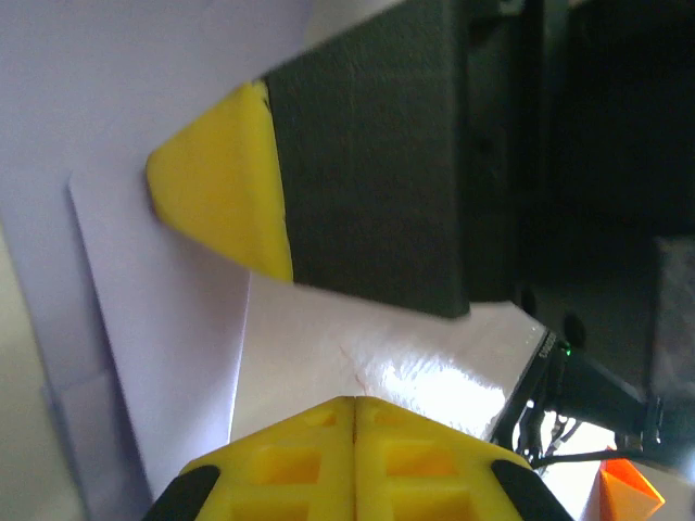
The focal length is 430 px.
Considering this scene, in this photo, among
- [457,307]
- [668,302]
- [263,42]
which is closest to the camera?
[668,302]

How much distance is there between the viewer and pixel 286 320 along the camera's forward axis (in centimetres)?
13.1

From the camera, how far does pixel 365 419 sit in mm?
78

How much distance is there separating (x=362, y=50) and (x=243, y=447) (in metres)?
0.066

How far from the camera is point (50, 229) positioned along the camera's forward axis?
82 millimetres

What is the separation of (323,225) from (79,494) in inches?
3.11

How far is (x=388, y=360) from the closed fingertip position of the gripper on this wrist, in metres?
0.083

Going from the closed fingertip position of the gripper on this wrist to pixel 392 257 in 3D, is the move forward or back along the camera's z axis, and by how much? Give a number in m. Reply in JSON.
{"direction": "back", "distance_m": 0.018}

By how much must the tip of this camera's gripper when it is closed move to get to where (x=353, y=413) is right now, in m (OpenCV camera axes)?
(-0.001, -0.006, -0.013)

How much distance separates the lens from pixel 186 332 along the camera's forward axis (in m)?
0.106

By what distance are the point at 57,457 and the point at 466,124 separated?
102mm

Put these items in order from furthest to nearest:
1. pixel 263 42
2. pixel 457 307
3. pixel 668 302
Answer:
pixel 263 42, pixel 457 307, pixel 668 302

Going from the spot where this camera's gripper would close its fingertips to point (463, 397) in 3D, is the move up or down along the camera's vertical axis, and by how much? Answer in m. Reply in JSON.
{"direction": "down", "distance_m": 0.042}

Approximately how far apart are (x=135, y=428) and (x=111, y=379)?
14mm

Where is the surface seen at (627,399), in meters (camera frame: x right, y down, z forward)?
(0.198, 0.099, 0.299)

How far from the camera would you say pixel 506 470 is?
6.1 cm

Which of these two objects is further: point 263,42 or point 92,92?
point 263,42

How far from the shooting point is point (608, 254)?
65 mm

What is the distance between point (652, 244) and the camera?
5.7 cm

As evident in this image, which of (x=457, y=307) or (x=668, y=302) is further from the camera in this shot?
(x=457, y=307)

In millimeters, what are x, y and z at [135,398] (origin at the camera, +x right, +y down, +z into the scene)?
(-49, 32, 97)

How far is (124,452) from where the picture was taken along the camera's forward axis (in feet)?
0.317

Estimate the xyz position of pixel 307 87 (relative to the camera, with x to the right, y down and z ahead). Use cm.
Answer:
(-0.6, -2.8, 6.8)

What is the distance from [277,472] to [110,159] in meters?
0.071

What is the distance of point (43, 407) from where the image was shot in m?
0.084

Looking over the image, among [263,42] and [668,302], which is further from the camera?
[263,42]
